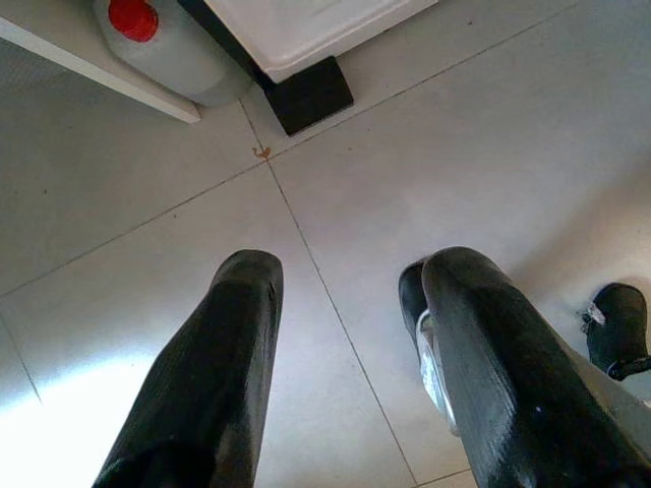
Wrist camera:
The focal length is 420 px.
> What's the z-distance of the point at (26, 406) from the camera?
29.9 inches
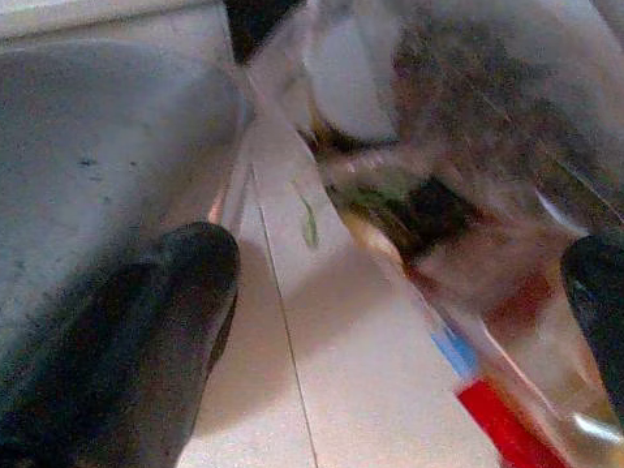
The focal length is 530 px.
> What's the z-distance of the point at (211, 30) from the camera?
19.1 inches
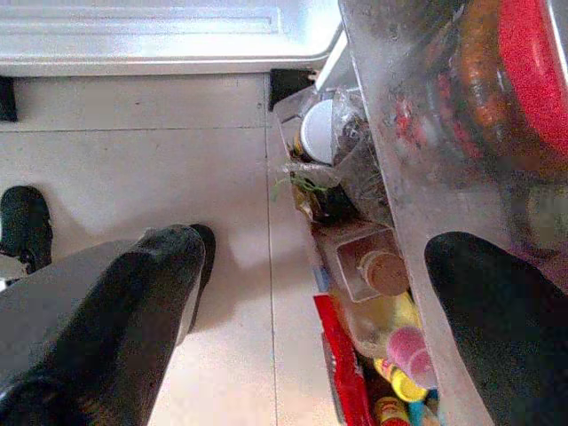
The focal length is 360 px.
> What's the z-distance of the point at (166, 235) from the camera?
3.5 inches
